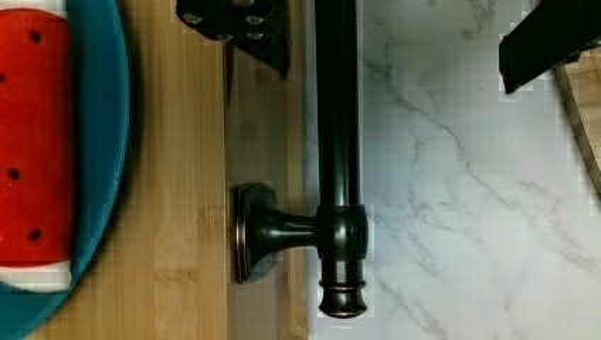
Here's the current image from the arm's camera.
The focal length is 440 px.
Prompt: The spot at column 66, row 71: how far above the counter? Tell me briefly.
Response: It's 15.6 centimetres up.

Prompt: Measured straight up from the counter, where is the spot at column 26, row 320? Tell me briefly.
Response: It's 15.9 centimetres up.

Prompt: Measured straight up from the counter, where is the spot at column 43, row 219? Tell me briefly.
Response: It's 17.0 centimetres up.

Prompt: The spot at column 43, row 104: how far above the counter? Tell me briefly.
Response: Its height is 16.9 centimetres.

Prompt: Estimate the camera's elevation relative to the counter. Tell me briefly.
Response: The camera is at 30.9 centimetres.

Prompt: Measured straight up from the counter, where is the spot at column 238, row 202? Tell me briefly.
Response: It's 10.8 centimetres up.

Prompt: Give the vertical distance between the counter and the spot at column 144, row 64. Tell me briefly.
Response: Its height is 13.5 centimetres.

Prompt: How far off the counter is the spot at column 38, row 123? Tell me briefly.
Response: It's 17.0 centimetres up.

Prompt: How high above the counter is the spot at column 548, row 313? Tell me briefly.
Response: It's 0.0 centimetres up.

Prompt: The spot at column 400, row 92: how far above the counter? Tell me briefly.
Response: It's 0.0 centimetres up.

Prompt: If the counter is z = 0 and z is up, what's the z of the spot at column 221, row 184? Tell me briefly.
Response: It's 13.3 centimetres up.

